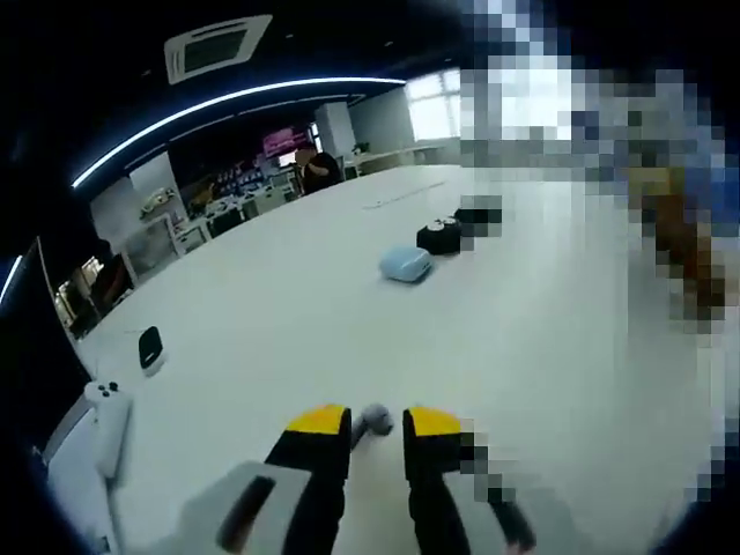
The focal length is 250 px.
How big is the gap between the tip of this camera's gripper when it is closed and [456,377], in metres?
0.059

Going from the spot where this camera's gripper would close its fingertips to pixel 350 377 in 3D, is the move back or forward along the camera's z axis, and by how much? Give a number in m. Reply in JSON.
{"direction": "forward", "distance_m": 0.039}

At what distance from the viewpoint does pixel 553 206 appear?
14.59 inches

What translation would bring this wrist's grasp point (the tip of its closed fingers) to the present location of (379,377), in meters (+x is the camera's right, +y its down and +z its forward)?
(0.006, 0.007, 0.035)

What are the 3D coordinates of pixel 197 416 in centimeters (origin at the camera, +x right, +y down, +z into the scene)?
(-15.1, 10.5, 14.5)

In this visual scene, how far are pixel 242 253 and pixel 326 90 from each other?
5360 mm

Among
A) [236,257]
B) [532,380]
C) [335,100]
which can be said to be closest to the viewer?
[532,380]

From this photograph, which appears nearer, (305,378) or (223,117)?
(305,378)

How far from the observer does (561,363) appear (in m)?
0.126

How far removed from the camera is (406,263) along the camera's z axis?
24.3 cm

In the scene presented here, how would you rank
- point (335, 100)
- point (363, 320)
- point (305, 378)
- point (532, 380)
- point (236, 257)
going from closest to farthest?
point (532, 380)
point (305, 378)
point (363, 320)
point (236, 257)
point (335, 100)

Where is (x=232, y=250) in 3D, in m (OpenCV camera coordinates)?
(-0.364, -0.110, 0.541)

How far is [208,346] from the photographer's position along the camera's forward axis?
8.84 inches

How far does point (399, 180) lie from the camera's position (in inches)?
31.87

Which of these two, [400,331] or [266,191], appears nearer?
[400,331]

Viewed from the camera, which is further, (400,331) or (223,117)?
(223,117)

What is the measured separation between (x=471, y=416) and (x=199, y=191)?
19.220 feet

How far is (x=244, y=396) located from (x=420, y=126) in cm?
558.3

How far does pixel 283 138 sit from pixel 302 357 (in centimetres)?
330.6

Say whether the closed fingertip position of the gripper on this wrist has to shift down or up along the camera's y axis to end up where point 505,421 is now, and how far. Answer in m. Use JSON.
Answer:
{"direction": "down", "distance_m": 0.022}

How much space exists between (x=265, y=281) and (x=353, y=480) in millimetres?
296

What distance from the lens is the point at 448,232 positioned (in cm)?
27.3

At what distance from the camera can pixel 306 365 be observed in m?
0.180

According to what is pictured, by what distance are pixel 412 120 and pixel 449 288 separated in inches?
219.43

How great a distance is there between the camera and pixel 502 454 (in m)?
0.094

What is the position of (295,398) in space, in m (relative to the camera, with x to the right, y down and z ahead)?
(-0.057, 0.074, 0.155)

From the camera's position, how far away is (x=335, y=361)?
179mm
